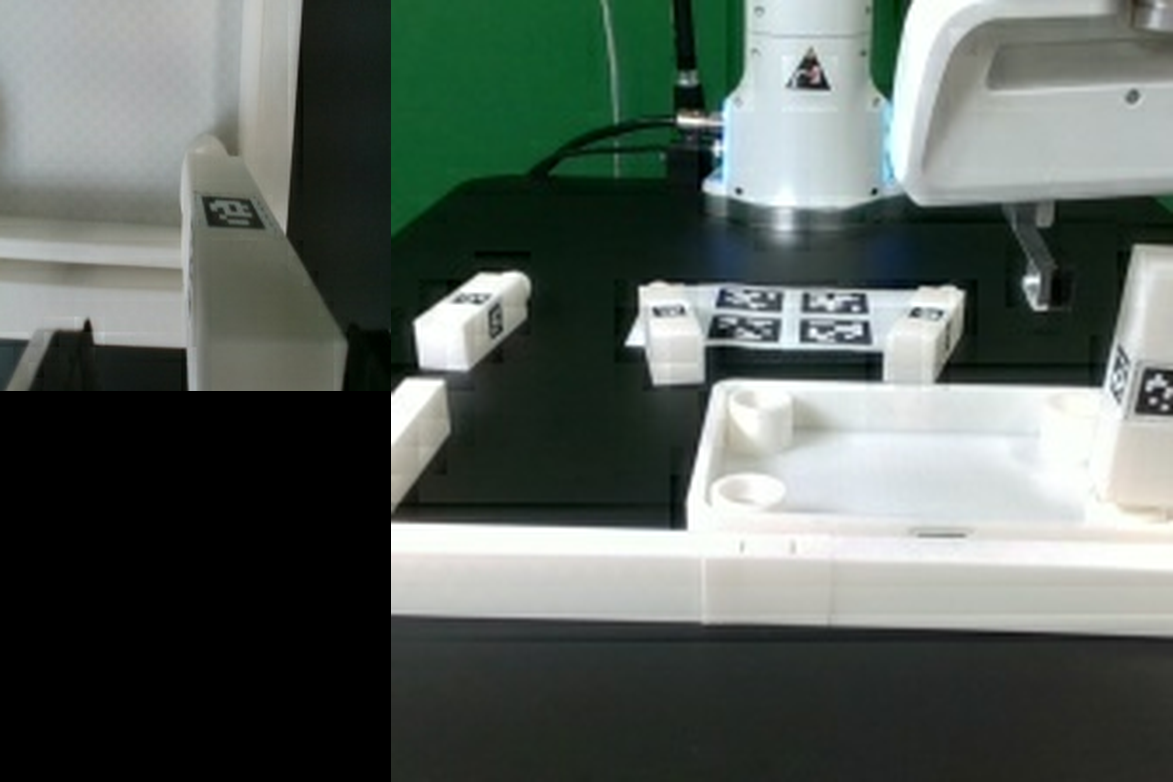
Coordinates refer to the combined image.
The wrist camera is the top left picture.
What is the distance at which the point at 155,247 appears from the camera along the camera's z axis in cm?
17.4

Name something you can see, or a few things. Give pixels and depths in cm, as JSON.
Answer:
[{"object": "leg", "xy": [250, 306], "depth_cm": 7.5}, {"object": "tray floor", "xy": [98, 115], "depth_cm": 18.9}]

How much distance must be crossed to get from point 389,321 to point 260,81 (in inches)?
5.78

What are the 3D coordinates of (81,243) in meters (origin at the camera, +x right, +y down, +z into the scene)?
(-0.065, 0.015, 0.172)

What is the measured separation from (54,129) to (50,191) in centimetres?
2.3

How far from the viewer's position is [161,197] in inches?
7.76

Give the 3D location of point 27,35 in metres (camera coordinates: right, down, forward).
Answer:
(-0.100, -0.054, 0.181)

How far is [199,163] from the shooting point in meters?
0.153

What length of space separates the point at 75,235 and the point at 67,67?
58 mm

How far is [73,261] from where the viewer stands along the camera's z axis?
6.68 inches

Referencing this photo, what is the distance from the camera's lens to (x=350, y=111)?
0.196 metres

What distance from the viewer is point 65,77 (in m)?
0.185

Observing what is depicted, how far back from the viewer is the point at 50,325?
0.175 meters

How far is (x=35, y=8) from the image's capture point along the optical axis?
0.179 m

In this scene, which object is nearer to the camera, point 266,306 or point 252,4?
point 266,306

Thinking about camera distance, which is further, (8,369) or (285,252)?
(8,369)

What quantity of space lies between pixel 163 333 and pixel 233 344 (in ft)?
0.381

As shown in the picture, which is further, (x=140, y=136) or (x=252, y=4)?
(x=140, y=136)
